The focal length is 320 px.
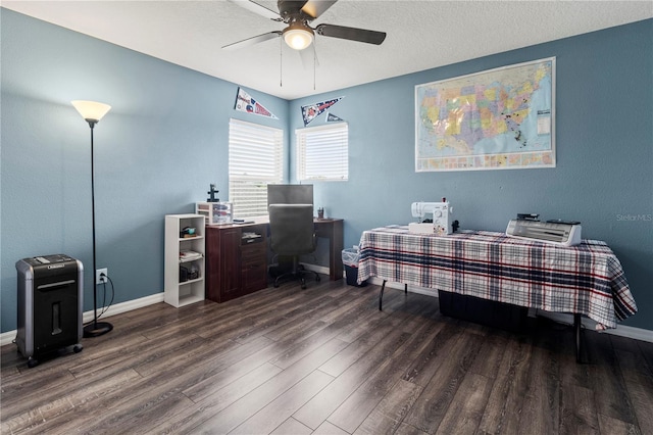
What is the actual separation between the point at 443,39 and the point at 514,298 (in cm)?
232

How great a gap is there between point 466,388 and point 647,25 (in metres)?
3.15

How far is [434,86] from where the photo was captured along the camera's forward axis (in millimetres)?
3516

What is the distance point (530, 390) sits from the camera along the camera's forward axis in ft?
6.16

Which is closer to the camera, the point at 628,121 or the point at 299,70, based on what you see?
the point at 628,121

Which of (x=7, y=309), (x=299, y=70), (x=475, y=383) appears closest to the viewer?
(x=475, y=383)

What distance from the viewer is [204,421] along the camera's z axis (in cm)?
161

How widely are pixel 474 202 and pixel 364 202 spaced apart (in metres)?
1.34

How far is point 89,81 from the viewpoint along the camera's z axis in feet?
9.23

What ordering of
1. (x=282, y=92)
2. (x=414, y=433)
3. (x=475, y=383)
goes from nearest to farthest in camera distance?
(x=414, y=433)
(x=475, y=383)
(x=282, y=92)

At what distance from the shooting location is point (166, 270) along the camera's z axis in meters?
3.37

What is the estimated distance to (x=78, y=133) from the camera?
276 cm

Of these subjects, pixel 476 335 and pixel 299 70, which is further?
pixel 299 70

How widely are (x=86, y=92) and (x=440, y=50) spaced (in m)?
3.31

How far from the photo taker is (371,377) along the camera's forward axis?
2010mm

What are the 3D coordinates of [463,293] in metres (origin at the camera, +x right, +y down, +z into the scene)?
(1.15, 0.64, 2.64)

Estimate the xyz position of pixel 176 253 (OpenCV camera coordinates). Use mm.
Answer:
(-1544, 372, 3232)

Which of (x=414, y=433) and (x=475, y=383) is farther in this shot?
(x=475, y=383)

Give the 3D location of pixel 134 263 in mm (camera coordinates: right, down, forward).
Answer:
(-1931, 466, 3164)

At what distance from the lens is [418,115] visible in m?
3.64

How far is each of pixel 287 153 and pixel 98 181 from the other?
255 centimetres

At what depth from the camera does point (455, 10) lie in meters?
2.42

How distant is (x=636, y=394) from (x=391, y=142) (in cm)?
300
